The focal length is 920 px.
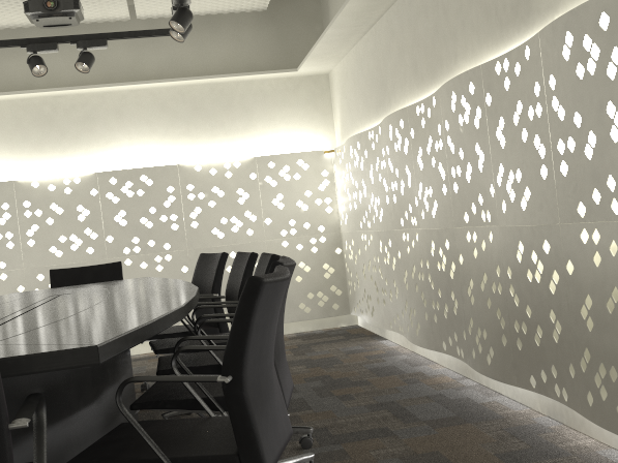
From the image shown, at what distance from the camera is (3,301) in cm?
429

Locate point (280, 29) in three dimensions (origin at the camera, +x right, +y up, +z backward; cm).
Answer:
(-23, 160, -727)

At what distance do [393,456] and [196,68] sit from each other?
460cm

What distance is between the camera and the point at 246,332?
2.00 meters

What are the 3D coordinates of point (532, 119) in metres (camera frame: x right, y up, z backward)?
(0.79, 0.39, -3.19)

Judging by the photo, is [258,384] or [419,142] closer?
[258,384]

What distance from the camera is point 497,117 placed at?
354cm

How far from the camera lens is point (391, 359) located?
5399mm

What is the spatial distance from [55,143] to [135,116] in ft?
2.05

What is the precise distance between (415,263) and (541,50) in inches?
85.4

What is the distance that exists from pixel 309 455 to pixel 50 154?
4578 mm

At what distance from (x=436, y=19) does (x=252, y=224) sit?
3053 millimetres

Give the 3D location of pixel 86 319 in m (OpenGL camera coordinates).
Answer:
(-0.62, -0.25, -2.61)

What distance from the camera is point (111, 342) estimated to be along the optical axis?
6.52 feet

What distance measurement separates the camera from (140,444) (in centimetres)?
215

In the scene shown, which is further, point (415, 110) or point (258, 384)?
point (415, 110)

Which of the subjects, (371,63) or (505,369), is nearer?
(505,369)

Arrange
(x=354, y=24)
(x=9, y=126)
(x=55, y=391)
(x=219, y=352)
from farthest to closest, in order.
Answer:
(x=9, y=126) → (x=354, y=24) → (x=219, y=352) → (x=55, y=391)

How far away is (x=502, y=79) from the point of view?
3.46m

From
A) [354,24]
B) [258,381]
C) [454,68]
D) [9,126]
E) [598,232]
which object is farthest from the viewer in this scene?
[9,126]

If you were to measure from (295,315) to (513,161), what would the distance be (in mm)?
3932

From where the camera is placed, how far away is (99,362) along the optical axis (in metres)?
1.90

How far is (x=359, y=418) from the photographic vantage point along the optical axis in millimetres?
3921
